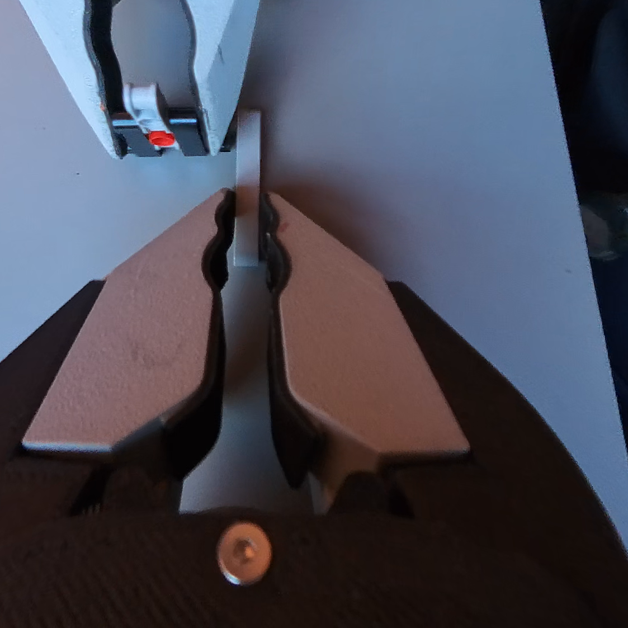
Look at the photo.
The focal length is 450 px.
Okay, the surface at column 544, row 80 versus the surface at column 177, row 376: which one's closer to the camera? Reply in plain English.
The surface at column 177, row 376 sits closer.
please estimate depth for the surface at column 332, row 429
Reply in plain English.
Estimated at 7.2 cm.
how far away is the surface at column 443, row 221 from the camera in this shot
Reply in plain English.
15.9 cm from the camera.
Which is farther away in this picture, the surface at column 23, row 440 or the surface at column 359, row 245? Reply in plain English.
The surface at column 359, row 245 is more distant.
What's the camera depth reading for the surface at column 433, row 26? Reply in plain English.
Estimated at 16.3 cm.
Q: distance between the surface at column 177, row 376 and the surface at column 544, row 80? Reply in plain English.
17.3 cm
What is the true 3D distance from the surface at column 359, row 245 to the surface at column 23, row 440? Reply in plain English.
About 11.5 cm apart.
